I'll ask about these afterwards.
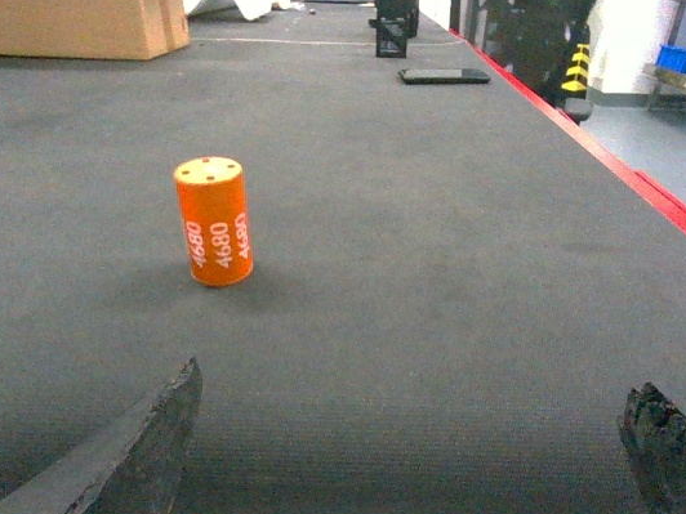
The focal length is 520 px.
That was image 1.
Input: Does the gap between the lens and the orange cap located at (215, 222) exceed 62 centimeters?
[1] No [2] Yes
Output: 1
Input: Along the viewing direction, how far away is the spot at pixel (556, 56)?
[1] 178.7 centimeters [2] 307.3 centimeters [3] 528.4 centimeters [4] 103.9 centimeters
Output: 1
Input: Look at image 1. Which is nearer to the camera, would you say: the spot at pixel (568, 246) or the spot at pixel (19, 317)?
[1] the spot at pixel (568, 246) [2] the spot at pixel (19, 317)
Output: 2
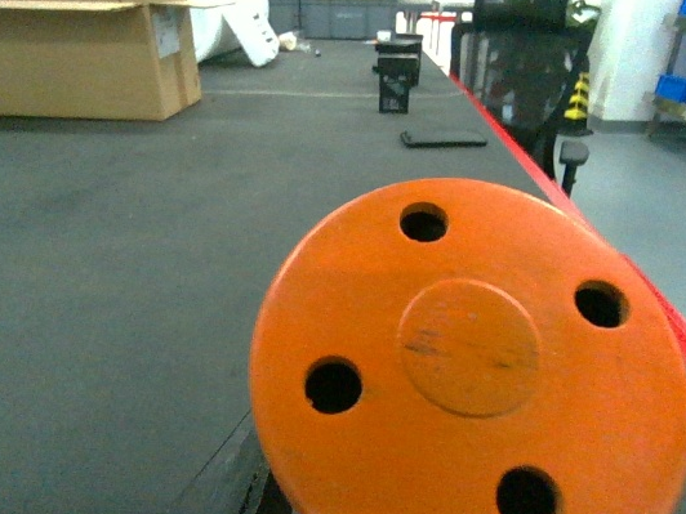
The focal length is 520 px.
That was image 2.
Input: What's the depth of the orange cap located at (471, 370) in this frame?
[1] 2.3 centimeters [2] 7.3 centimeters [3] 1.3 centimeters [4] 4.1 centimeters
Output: 2
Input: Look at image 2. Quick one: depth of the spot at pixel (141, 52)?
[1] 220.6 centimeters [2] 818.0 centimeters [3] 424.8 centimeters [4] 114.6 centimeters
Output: 4
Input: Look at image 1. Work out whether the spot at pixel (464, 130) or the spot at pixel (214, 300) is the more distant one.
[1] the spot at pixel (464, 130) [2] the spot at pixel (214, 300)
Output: 1
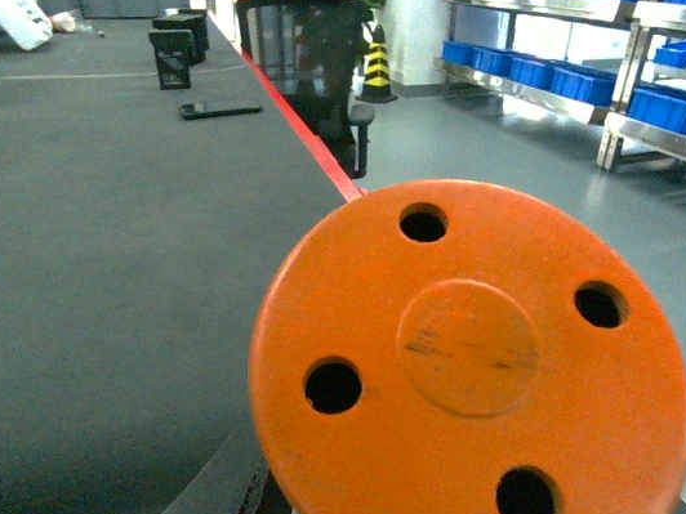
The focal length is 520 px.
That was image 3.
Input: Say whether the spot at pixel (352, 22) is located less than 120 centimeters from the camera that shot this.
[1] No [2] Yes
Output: 1
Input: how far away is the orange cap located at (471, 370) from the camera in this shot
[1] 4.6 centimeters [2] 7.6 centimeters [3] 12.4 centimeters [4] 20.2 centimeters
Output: 2
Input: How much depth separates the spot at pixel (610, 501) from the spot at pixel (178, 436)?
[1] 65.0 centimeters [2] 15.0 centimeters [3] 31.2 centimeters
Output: 3
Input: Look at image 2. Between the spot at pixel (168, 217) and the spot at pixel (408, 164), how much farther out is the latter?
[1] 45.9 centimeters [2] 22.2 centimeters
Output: 2
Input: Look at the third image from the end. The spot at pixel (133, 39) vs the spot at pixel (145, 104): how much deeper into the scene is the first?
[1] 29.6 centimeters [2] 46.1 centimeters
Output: 1
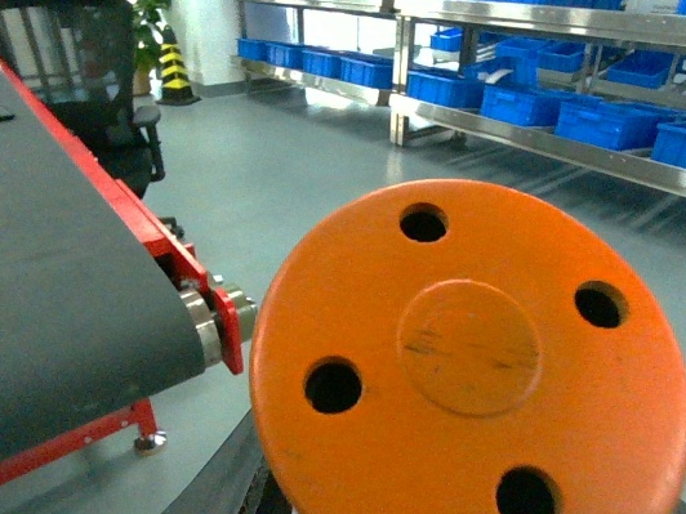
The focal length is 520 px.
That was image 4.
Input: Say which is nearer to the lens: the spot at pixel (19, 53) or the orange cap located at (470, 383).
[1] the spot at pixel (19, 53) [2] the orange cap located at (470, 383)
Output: 2
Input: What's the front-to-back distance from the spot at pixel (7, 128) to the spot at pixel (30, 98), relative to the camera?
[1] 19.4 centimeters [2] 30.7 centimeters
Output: 1
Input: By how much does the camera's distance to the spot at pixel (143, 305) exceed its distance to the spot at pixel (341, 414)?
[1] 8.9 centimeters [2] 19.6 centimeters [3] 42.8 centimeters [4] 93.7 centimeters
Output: 3
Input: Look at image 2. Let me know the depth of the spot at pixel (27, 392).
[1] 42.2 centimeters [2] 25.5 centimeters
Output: 1
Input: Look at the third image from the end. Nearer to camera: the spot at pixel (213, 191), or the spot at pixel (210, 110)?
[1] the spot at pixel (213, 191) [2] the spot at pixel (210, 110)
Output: 1
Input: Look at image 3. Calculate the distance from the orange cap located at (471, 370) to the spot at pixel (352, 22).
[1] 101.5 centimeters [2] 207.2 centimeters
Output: 2
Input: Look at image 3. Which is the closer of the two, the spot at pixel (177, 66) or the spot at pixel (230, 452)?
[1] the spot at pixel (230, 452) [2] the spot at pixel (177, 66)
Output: 1
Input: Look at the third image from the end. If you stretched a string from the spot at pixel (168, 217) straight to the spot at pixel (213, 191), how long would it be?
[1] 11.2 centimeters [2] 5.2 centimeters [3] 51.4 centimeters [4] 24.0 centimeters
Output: 1
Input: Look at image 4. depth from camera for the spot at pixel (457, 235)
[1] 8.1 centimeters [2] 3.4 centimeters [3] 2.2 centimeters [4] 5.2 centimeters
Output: 1
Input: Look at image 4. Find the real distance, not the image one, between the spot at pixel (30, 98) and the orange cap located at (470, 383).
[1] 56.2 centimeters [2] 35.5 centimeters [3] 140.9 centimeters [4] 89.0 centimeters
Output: 3
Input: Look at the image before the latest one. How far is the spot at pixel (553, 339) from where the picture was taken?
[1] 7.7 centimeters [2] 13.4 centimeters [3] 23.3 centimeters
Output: 1
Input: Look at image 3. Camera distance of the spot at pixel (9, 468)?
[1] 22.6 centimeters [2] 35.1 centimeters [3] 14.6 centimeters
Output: 2
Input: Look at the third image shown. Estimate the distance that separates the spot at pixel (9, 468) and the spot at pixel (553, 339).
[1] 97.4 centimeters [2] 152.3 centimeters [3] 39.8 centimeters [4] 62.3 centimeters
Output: 3
